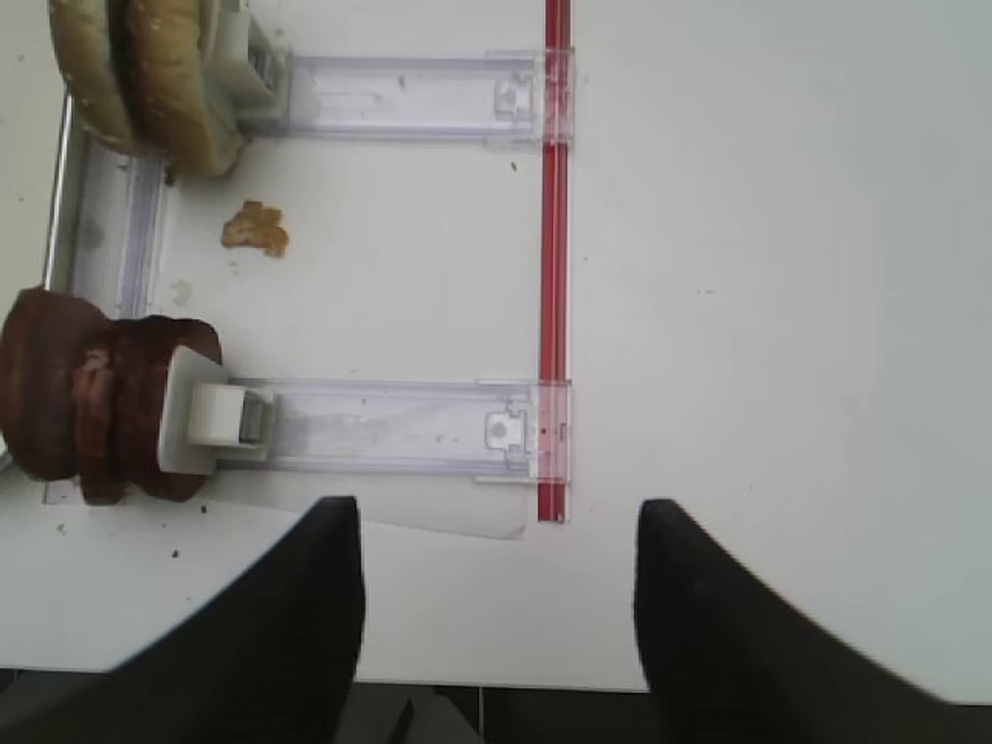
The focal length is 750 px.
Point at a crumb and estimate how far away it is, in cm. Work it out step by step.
Pixel: (254, 228)
Edge pixels: (229, 221), (288, 233)
Size in the image = √((288 - 229)² + (233 - 221)²) = 60 px
Actual size ≈ 2.4 cm
Distance from the camera = focal length × actual size / size in the image = 750 × 2.4 / 60 = 30.0 cm
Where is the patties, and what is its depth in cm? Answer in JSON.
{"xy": [92, 394], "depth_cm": 23.2}
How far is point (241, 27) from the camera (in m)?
0.268
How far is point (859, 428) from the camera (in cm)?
28.5
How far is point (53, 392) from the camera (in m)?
0.231
